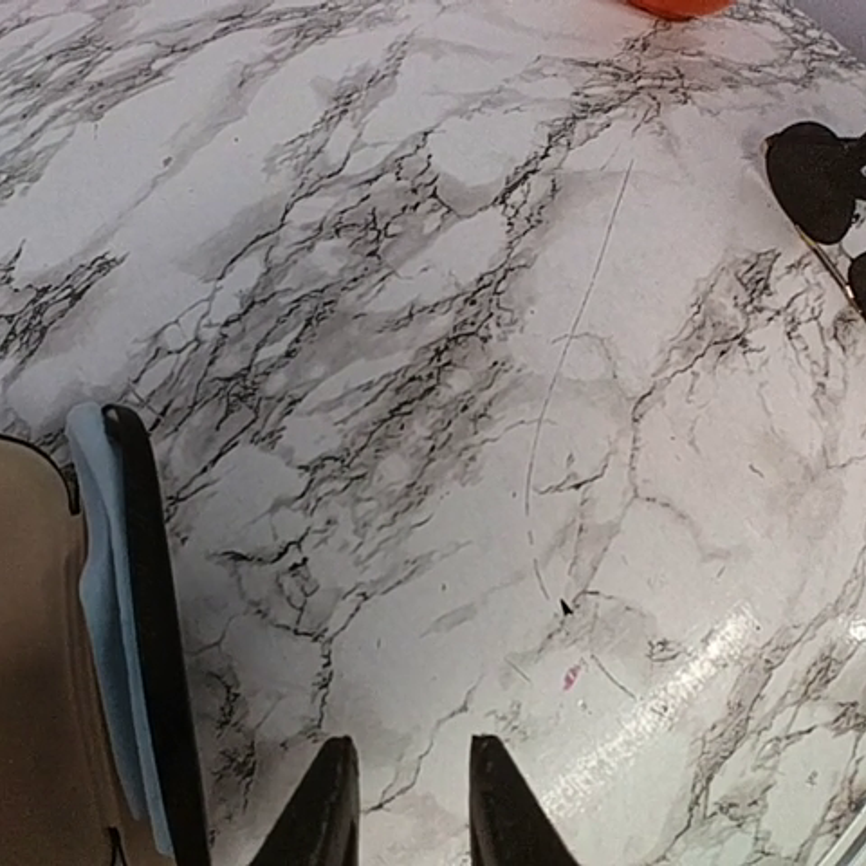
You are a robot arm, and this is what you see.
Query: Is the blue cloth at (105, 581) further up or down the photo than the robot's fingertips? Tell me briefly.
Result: In the photo, the blue cloth at (105, 581) appears further up.
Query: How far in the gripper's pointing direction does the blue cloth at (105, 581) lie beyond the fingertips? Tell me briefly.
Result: Estimated 6.4 centimeters.
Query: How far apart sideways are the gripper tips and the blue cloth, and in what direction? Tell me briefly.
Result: Roughly 8.7 centimeters to the left for the blue cloth.
